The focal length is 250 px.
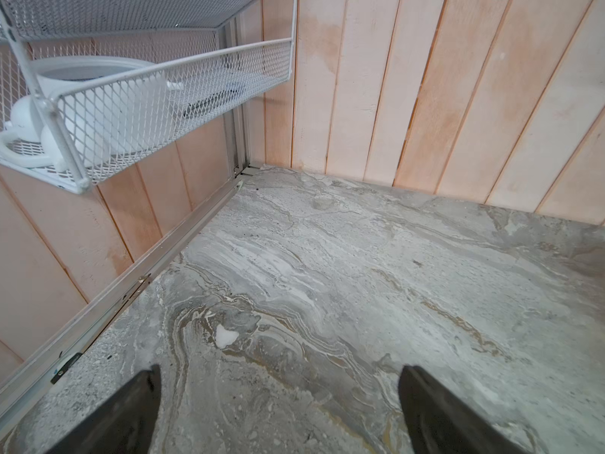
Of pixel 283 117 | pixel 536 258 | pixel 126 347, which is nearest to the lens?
pixel 126 347

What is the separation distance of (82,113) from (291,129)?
1.142 feet

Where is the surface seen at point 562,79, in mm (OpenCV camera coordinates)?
(300, -160, 323)

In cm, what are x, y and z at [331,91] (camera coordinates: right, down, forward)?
(4.1, -19.2, 39.3)

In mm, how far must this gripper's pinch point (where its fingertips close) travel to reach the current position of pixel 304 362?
112

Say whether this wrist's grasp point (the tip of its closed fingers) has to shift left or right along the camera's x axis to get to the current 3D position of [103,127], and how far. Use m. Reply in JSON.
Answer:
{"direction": "left", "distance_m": 0.100}

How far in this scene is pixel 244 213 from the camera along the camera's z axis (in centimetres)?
33.2

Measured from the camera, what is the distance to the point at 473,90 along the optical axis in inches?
13.75

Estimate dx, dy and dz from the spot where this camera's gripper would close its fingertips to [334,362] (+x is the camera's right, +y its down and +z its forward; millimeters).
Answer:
(31, 46, 103)

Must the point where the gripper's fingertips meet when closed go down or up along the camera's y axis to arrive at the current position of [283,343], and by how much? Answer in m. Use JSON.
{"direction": "down", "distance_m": 0.038}

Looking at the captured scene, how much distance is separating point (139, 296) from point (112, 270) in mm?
91

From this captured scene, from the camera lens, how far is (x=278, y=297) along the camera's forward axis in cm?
23.8

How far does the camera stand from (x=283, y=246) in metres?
0.289

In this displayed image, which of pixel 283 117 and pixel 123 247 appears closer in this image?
pixel 123 247

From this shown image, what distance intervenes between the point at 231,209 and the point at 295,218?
0.088 m

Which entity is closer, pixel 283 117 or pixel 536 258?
pixel 536 258

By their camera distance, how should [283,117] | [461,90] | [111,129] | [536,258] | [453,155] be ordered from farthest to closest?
[283,117] > [453,155] > [461,90] > [536,258] > [111,129]

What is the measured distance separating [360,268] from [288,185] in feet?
0.564

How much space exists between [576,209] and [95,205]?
0.626m

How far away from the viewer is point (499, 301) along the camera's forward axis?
0.249m

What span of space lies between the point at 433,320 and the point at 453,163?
26.1cm

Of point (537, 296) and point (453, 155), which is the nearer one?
point (537, 296)

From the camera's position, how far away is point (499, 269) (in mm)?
279

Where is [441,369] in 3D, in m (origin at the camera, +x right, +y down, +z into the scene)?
(0.104, 0.101, 0.200)

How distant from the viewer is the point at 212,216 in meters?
0.324

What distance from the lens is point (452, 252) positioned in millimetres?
294

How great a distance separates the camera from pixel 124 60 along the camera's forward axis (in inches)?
7.11
